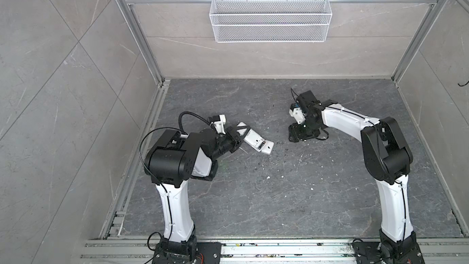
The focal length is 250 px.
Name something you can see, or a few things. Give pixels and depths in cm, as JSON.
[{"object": "white remote control", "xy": [253, 138], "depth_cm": 94.1}, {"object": "aluminium front rail", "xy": [289, 257], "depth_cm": 76.1}, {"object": "white wire mesh basket", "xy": [309, 21], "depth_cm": 89.9}]
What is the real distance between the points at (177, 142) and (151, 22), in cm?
62.6
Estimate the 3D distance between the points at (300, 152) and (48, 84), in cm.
81.2
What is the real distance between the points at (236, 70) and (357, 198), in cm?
77.5
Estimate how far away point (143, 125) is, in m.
1.115
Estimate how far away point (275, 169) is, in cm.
93.2
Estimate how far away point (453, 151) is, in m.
0.925
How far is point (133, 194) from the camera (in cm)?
87.3
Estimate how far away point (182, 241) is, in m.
0.636
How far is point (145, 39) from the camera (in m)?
1.080
